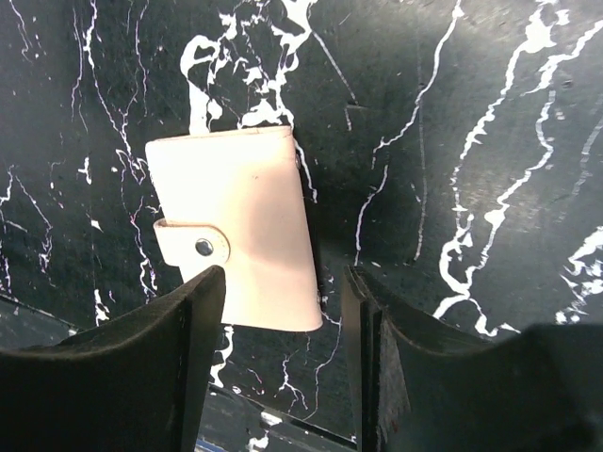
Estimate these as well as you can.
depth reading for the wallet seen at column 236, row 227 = 18 centimetres.
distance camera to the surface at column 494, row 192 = 15 centimetres.
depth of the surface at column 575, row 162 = 14 centimetres.
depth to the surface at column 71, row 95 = 19 centimetres.
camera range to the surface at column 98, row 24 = 17 centimetres.
